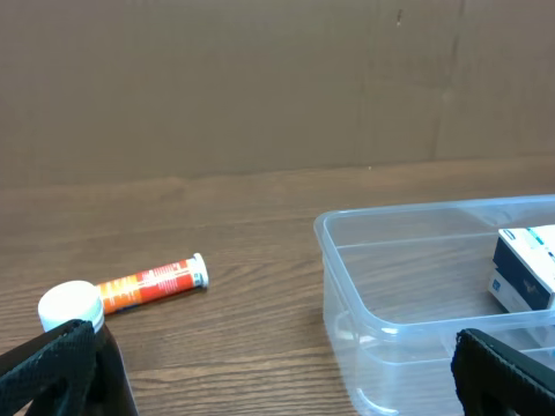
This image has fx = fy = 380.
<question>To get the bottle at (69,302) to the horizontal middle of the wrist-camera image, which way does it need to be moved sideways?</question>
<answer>right</answer>
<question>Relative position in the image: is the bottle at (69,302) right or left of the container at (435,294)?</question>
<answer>left</answer>
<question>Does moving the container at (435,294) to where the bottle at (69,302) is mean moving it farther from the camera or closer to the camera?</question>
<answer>closer</answer>
